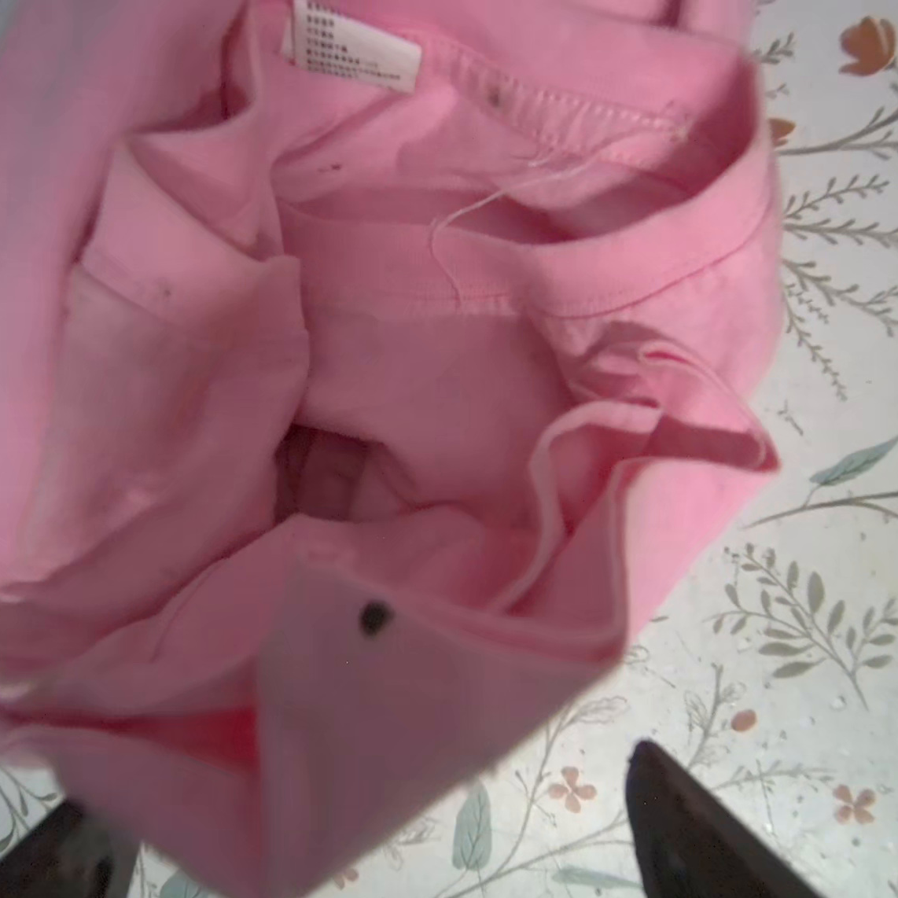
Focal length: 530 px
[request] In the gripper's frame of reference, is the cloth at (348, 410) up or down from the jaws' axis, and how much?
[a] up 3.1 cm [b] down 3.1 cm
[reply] [a] up 3.1 cm
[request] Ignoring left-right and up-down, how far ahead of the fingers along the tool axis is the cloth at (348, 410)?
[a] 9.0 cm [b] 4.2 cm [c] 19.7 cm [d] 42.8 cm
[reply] [a] 9.0 cm
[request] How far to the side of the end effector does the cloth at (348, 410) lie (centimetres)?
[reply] left 0.9 cm
